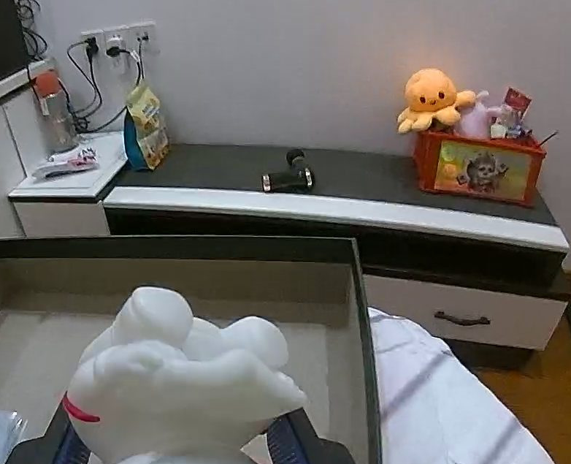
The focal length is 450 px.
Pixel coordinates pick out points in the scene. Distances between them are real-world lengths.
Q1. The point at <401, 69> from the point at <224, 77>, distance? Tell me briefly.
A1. About 500 millimetres.

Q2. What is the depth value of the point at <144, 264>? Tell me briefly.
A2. Somewhere near 308 millimetres.

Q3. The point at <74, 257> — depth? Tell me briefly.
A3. Depth: 304 millimetres.

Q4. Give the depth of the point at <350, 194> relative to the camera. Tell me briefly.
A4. 1091 millimetres.

